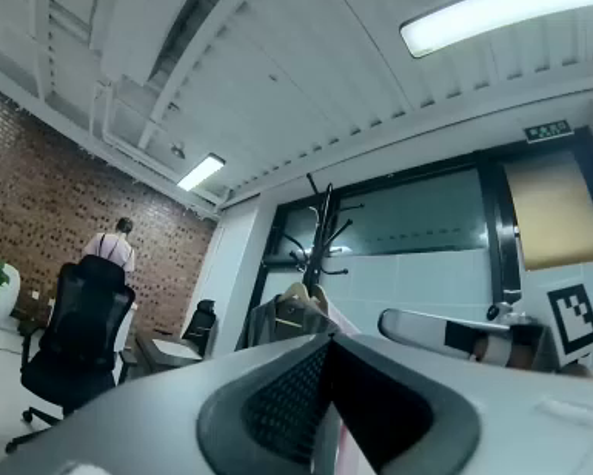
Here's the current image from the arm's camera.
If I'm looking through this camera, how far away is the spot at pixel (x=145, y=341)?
About 4.7 ft.
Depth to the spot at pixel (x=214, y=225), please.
About 13.5 ft.
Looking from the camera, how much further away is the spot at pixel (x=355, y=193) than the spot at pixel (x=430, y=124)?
About 3.1 ft.
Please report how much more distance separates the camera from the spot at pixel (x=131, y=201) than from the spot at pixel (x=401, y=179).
About 3.8 ft.
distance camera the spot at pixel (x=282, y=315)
About 2.6 ft.
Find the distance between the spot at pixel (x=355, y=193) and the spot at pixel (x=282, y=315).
About 6.5 ft.
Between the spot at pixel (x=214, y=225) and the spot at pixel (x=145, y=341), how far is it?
About 9.4 ft.
